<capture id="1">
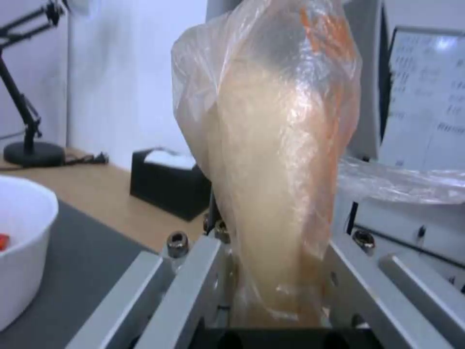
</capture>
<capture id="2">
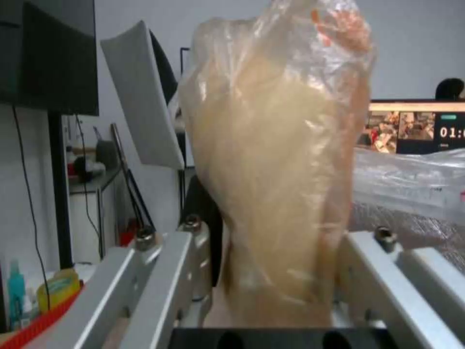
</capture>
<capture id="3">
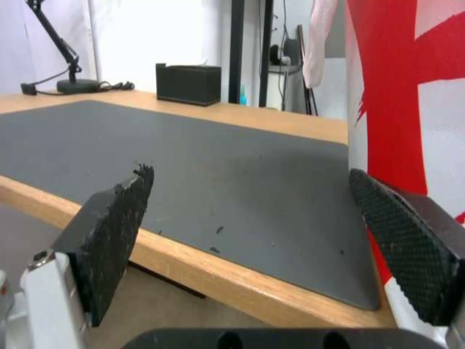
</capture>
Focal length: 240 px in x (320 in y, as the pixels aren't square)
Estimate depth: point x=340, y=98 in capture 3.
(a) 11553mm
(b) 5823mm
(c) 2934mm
(c) 2934mm
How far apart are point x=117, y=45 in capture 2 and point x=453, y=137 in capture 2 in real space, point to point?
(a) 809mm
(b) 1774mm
(b) 1774mm
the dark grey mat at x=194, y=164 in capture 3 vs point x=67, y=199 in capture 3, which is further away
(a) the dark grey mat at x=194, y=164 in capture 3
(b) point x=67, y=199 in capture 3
(a) the dark grey mat at x=194, y=164 in capture 3
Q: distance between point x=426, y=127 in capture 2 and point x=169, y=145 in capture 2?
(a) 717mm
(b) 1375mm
(b) 1375mm
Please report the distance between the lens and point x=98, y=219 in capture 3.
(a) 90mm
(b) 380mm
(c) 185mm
(a) 90mm
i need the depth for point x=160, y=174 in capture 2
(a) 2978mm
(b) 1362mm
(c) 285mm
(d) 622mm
(a) 2978mm
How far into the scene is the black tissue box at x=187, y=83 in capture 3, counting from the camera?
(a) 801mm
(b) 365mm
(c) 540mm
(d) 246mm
(a) 801mm
